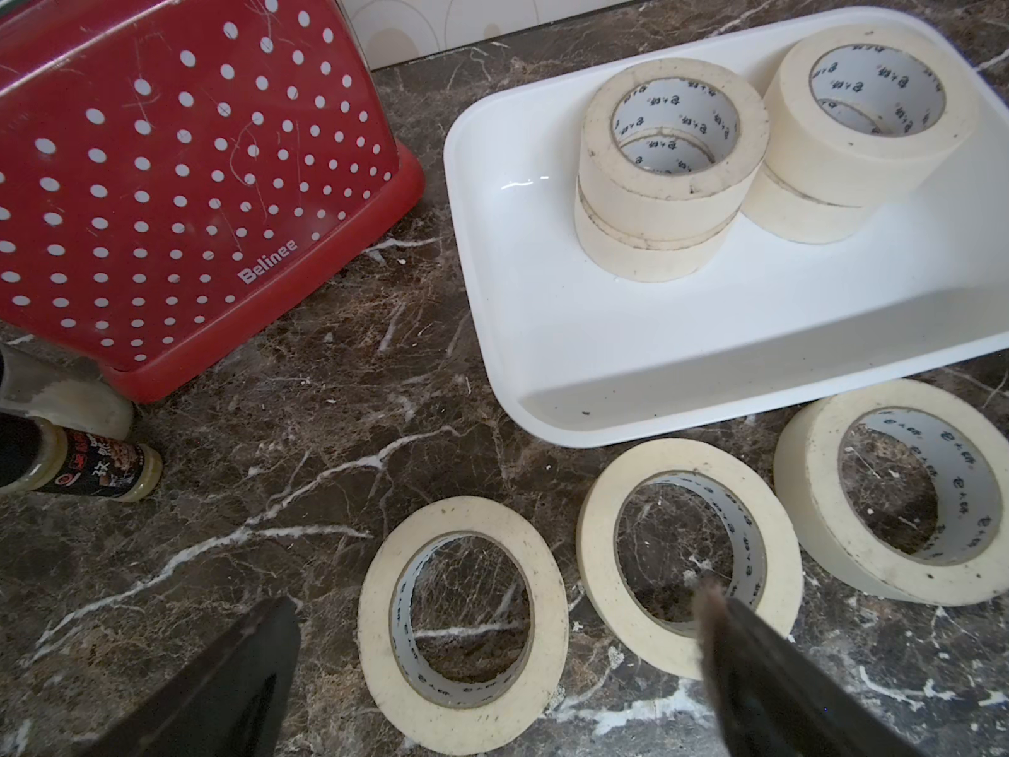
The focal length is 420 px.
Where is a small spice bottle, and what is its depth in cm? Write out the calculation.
Position in the image: (29, 458)
Opposite edges: (35, 490), (41, 418)
Apparent size = sqrt((41 - 35)^2 + (490 - 418)^2) = 72 px
Actual size ≈ 3.8 cm
Depth = focal length * actual size / apparent size = 420 * 3.8 / 72 = 22.2 cm
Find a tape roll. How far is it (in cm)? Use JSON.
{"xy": [971, 561], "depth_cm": 21.8}
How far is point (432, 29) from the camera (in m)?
0.450
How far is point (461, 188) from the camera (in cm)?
28.7
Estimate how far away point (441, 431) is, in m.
0.302
